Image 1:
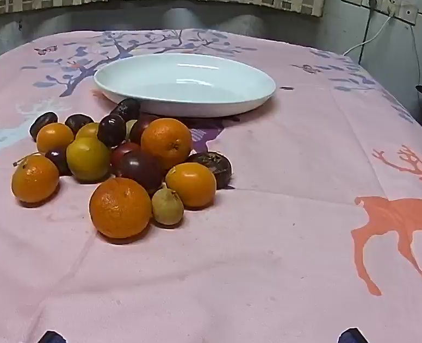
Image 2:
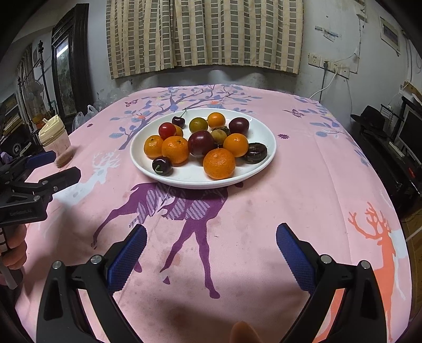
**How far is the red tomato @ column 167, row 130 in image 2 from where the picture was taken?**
0.245 meters

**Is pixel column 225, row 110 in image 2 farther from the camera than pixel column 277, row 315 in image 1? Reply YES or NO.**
YES

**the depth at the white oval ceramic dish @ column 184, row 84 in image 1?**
0.513 meters

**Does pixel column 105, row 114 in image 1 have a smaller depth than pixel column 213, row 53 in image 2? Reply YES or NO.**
YES

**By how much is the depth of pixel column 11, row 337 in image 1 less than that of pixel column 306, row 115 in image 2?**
0.282 meters

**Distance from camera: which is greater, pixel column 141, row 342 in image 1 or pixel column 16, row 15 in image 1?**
pixel column 16, row 15 in image 1

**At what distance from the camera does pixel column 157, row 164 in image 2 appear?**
0.219 meters

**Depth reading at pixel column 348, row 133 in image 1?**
0.413 meters

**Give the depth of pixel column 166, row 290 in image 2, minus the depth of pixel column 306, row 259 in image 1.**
-0.091 meters

